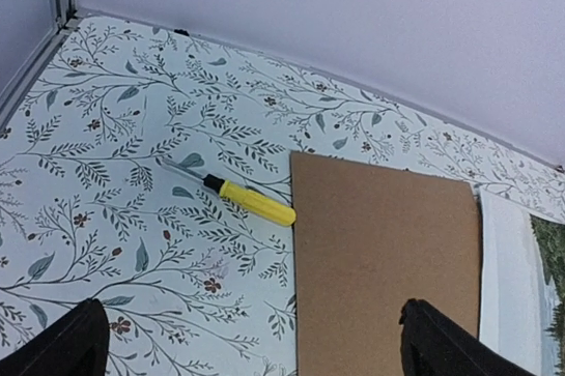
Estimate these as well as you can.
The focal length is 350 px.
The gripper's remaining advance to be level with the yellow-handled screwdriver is 232 millimetres.
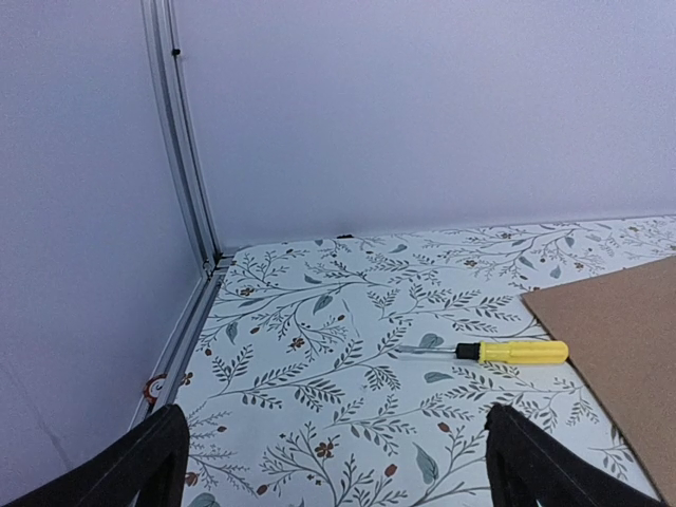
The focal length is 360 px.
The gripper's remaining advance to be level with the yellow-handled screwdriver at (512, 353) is 135 millimetres.
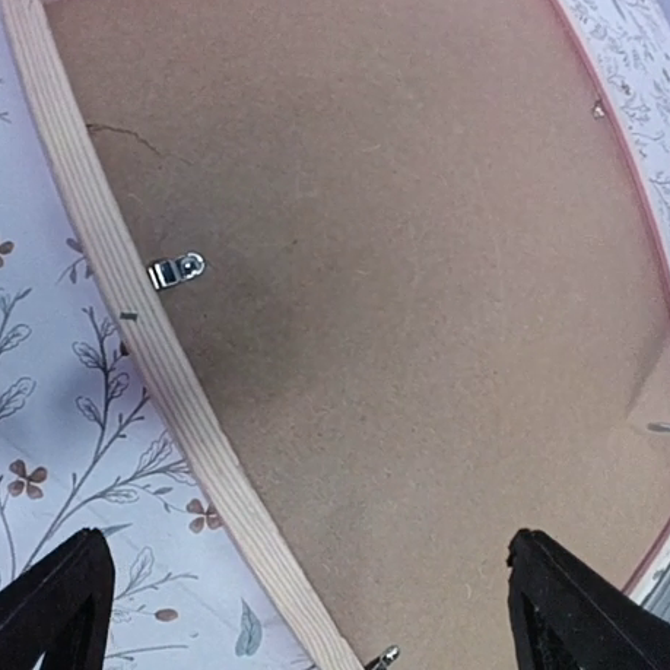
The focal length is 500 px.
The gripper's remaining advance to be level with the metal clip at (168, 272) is 79 millimetres.
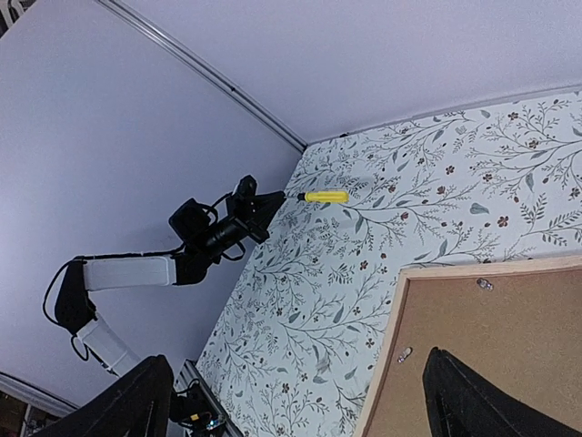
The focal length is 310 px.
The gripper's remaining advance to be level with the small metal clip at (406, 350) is 178 millimetres.
